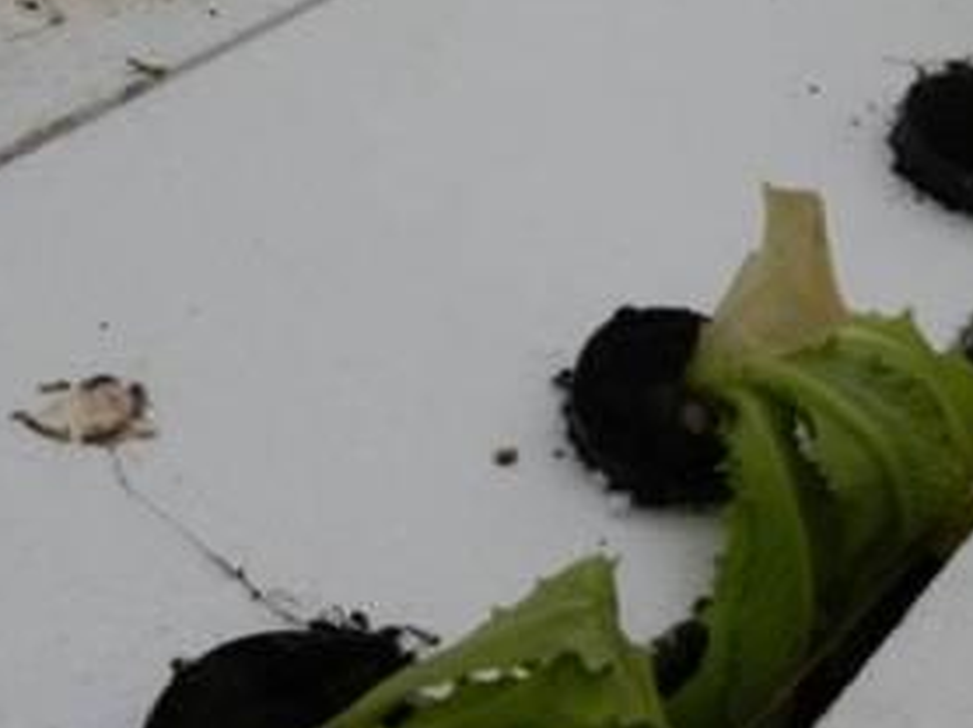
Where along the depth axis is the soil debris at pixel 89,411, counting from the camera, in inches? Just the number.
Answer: 16.9
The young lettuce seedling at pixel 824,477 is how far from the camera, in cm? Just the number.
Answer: 40.5
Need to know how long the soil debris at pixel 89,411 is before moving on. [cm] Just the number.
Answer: 2.4
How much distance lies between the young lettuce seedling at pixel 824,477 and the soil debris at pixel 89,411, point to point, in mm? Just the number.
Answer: 133
